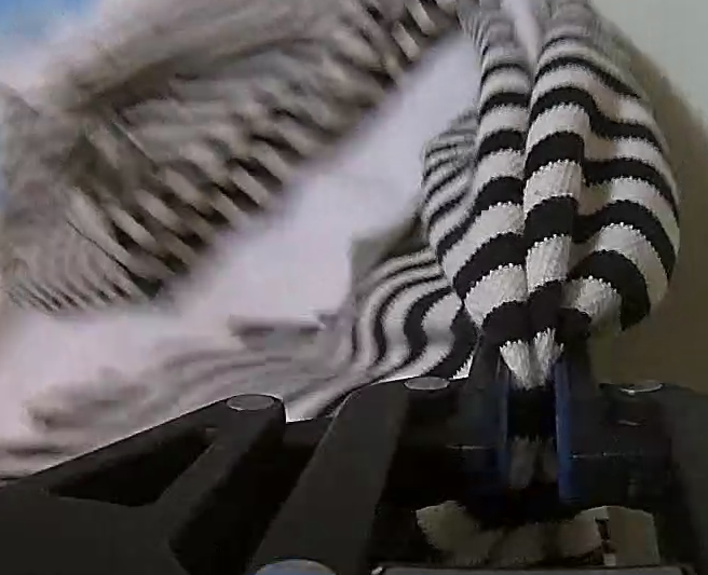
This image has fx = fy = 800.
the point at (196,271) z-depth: 371 millimeters
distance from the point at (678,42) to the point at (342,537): 267 millimeters
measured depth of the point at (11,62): 696 millimeters
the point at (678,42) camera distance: 277 millimeters
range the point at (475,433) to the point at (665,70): 227 millimeters
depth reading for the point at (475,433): 97 millimeters
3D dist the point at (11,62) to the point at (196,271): 457 millimeters
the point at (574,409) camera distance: 99 millimeters
